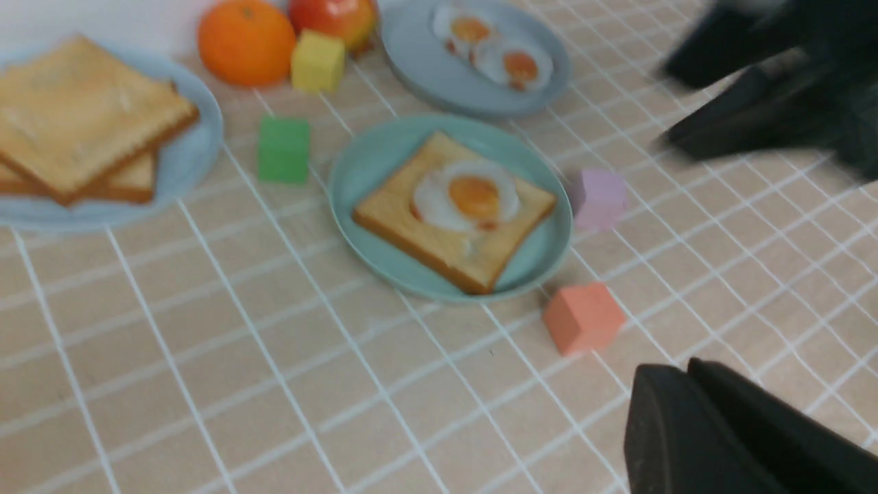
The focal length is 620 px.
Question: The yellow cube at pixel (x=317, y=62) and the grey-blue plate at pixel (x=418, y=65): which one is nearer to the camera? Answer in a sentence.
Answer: Between the yellow cube at pixel (x=317, y=62) and the grey-blue plate at pixel (x=418, y=65), the one closer to the camera is the yellow cube.

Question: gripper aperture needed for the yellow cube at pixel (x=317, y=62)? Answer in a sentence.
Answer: The yellow cube at pixel (x=317, y=62) has a width of 44 millimetres.

